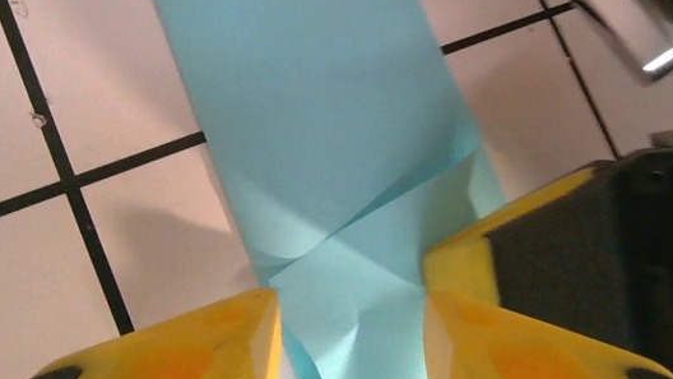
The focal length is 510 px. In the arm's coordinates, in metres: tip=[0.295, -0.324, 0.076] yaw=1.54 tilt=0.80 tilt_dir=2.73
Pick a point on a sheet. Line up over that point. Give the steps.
Sheet: at (307, 78)
Spot straight below the gripper: (269, 297)
Offset right in the image ~ 0.010 m
Offset up in the image ~ 0.073 m
Image right, in the arm's axes = (cos(yaw), sin(yaw)) = (cos(1.54), sin(1.54)) = (0.031, 1.000)
Image up, in the arm's axes = (-sin(yaw), cos(yaw)) = (-1.000, 0.031)
Move = offset right * image right + offset up * image up = 0.010 * (0.031, 1.000) + 0.073 * (-1.000, 0.031) = (-0.073, 0.012) m
Target = tip + move = (0.295, -0.324) + (-0.073, 0.012) = (0.222, -0.312) m
Distance to move = sqrt((-0.073)**2 + 0.012**2) = 0.074 m
Already lined up (within 0.02 m)? 0.074 >= 0.02, so no
